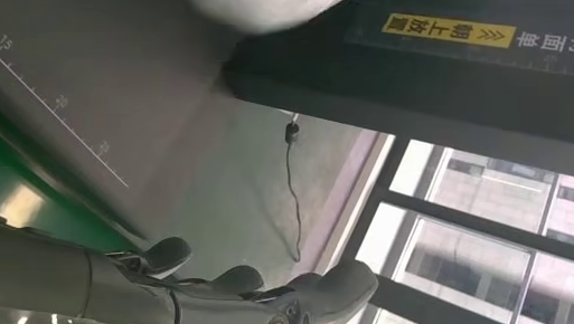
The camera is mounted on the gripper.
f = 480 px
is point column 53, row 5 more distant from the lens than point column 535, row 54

No.

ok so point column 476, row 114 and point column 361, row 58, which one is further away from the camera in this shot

point column 361, row 58

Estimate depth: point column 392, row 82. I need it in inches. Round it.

14

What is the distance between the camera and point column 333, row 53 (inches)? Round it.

15

